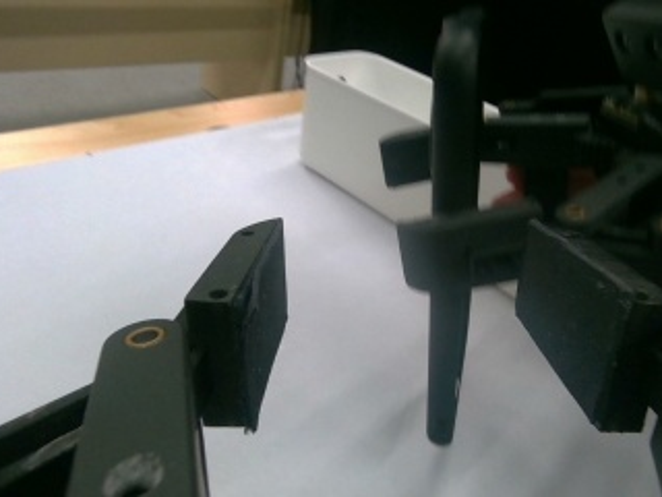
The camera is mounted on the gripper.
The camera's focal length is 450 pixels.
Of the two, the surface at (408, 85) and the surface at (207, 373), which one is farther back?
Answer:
The surface at (408, 85).
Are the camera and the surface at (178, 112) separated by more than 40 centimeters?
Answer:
Yes.
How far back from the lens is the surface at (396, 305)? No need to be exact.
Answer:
Around 30 centimeters.
